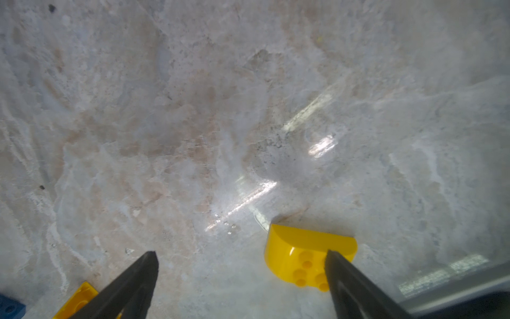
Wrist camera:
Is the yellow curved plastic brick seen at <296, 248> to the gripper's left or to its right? Right
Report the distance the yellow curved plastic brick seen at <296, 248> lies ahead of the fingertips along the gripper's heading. Approximately 20 millimeters
